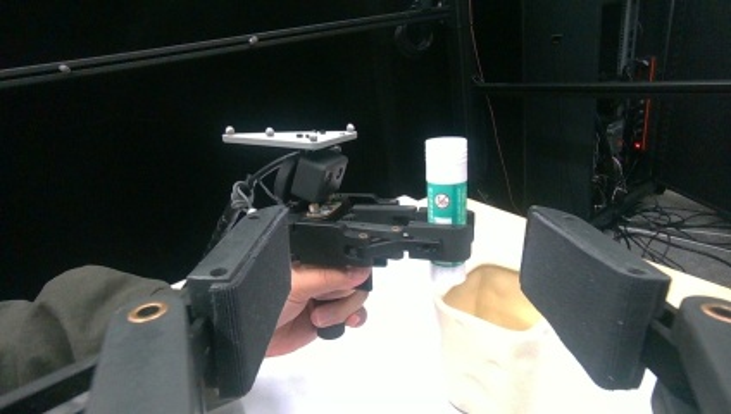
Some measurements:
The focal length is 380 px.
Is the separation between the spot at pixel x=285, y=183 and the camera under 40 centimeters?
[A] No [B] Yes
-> B
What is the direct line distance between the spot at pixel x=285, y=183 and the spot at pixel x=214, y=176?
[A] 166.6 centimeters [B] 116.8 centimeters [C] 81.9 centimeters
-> C
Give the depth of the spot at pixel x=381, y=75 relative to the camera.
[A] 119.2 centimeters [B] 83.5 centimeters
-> A
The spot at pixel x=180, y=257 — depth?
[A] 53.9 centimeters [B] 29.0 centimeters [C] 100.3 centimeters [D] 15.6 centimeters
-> C
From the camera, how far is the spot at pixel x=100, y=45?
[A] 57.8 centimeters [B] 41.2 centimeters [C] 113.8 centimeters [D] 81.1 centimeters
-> D
